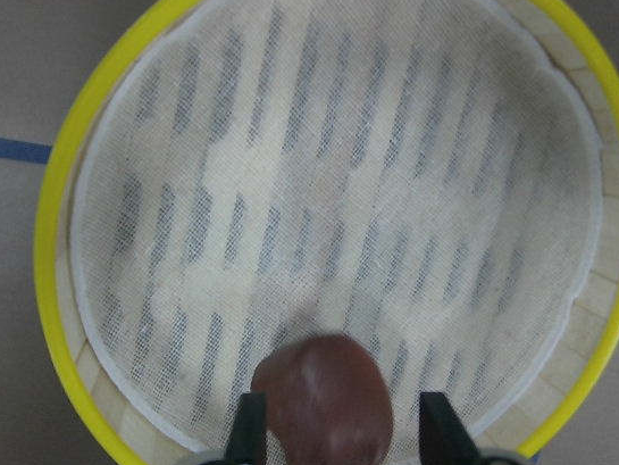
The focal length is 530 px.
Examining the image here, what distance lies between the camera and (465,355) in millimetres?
259

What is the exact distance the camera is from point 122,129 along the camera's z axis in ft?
0.674

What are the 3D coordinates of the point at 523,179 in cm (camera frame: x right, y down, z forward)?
(9.8, -2.4, 24.2)

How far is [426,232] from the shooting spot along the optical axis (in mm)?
247

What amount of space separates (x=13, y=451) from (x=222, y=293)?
0.194m

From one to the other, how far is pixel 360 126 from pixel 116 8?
0.512ft

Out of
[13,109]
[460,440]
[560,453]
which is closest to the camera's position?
[460,440]

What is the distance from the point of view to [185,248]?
0.225 metres

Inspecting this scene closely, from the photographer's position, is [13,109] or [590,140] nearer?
[590,140]

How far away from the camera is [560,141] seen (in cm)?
22.9

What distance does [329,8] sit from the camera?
20.8 centimetres

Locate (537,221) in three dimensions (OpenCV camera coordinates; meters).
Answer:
(0.106, -0.005, 0.245)

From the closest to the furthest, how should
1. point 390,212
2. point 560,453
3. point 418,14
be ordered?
point 418,14 → point 390,212 → point 560,453

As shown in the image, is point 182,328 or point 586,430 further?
point 586,430

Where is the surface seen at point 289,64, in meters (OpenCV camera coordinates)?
(-0.008, -0.069, 0.215)

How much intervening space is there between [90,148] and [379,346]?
0.156 meters

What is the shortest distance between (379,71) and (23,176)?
0.663 feet

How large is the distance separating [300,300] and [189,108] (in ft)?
0.320

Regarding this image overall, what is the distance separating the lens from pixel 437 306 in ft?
0.835

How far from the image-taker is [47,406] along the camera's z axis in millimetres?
313

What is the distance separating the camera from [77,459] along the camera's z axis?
0.322 metres

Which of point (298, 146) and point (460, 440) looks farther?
point (298, 146)

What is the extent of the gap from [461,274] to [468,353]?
0.040m
